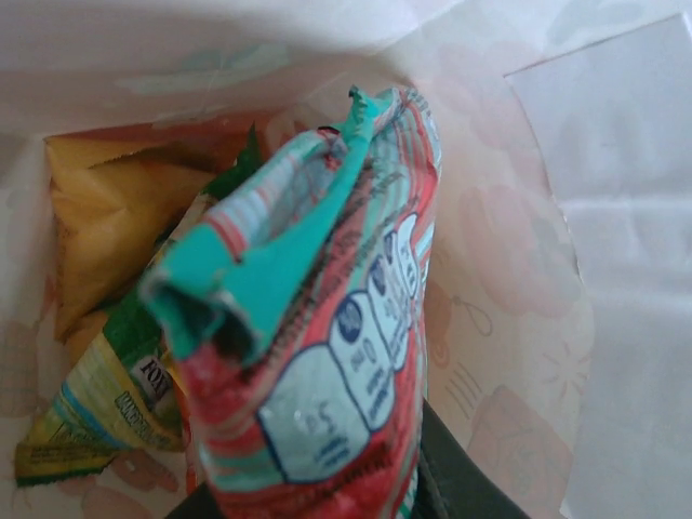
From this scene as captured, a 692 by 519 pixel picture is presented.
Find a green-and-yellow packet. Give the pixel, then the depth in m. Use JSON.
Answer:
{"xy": [108, 400], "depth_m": 0.167}

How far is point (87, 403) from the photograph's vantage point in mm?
161

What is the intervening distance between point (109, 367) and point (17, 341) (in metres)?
0.03

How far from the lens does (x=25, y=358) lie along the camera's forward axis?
0.16 meters

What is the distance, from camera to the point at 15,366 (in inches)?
6.12

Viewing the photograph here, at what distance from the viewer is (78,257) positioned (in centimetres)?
18.0

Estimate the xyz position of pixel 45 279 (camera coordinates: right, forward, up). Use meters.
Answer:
(-0.125, 0.177, -0.010)

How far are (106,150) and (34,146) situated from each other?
0.082 feet

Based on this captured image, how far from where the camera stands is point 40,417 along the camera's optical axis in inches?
6.21

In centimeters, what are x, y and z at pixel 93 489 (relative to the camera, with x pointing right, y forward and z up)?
(-10.7, 17.9, -10.0)

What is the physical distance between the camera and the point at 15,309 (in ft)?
0.51

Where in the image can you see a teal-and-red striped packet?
(324,324)

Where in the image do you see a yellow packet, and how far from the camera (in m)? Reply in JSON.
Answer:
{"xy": [103, 227], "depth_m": 0.177}

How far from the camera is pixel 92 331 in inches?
7.09

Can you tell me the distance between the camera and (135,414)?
6.96 inches

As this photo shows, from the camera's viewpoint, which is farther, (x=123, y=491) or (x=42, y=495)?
(x=123, y=491)

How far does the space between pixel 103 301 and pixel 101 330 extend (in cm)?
2.0

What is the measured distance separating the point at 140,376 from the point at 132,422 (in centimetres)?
2.2

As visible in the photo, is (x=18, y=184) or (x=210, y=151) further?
(x=210, y=151)

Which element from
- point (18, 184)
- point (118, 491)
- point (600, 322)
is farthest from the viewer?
point (118, 491)
